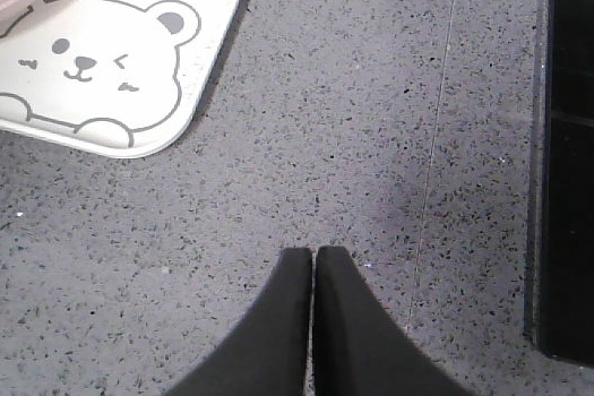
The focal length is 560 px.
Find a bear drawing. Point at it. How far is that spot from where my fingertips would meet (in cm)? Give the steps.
Where the fingertips would meet: pixel (316, 289), depth ≈ 12.0 cm
Bear drawing: pixel (97, 67), depth ≈ 31.5 cm
Ahead = object depth − fingertip depth = 31.5 − 12.0 = 19.5 cm
Right of the fingertips ≈ -12.2 cm
Down from the fingertips ≈ -7.6 cm
Total distance = √(ahead² + right² + down²) = √(19.5² + (-12.2)² + (-7.6)²) = 24.2 cm
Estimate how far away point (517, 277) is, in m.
0.279
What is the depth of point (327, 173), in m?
0.299
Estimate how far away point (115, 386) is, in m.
0.243
